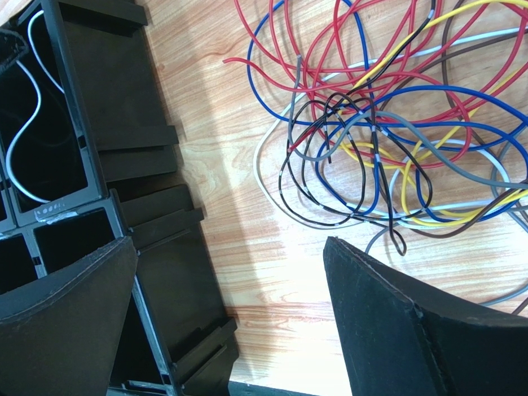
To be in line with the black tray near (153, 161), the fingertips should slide 5 cm to the left.
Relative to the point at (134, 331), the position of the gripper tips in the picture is higher.
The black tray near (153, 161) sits 26 cm from the camera.
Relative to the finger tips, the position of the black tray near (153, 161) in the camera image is higher.
